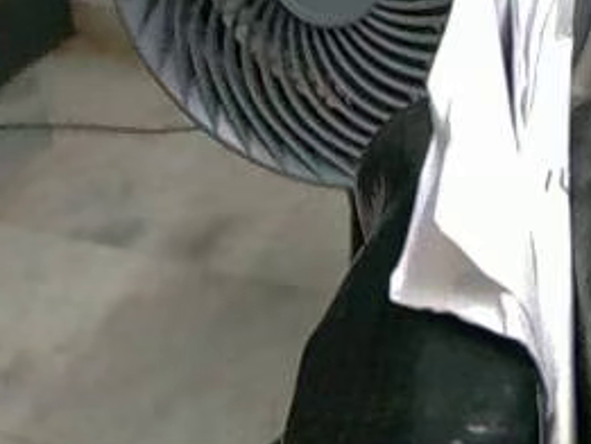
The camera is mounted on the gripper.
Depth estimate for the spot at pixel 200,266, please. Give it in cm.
121.3 cm
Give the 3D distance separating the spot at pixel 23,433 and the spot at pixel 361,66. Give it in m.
0.731 m
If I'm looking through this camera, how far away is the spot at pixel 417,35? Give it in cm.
43.3 cm
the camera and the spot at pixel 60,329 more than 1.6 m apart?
no
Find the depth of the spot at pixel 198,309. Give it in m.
1.162 m
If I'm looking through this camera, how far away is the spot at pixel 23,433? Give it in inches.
41.4 in
